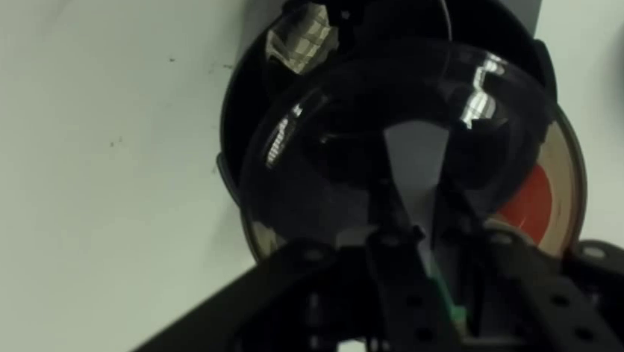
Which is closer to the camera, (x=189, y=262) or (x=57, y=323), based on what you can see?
(x=189, y=262)

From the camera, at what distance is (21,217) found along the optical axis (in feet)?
1.024

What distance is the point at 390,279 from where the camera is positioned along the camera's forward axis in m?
0.106

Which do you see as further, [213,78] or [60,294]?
[60,294]

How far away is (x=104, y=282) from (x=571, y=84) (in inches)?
11.32

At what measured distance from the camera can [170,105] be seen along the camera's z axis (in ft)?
0.902

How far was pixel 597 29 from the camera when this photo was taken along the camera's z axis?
0.841 ft

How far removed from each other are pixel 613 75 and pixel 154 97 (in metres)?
0.228

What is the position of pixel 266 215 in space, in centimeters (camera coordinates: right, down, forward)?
(-1.5, 1.3, 18.4)

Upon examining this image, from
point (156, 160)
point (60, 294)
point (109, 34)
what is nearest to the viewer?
point (109, 34)

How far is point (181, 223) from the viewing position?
0.316m

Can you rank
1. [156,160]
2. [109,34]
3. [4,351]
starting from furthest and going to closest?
[4,351] > [156,160] > [109,34]

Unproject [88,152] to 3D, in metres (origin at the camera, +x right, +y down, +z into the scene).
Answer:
(-0.119, -0.012, 0.290)

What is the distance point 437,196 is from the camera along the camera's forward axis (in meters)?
0.159

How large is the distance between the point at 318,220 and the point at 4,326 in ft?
0.915

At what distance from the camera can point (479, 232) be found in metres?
0.133

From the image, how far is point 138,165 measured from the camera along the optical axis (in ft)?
0.965

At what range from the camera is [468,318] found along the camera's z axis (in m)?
0.134

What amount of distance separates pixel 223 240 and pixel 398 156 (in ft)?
0.596

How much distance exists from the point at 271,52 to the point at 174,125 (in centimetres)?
12.6

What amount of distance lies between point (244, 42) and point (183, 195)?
97 millimetres

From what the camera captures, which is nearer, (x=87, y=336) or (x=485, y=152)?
(x=485, y=152)

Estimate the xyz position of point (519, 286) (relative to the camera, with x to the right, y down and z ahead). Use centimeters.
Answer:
(3.9, 2.0, 10.3)
